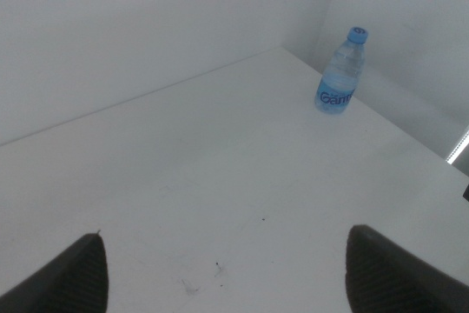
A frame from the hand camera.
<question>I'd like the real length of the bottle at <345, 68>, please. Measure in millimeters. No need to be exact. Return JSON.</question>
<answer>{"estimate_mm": 165}</answer>
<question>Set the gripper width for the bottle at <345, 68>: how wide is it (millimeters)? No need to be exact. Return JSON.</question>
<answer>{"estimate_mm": 60}</answer>
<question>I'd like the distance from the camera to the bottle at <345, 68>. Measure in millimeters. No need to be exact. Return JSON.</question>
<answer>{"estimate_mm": 689}</answer>
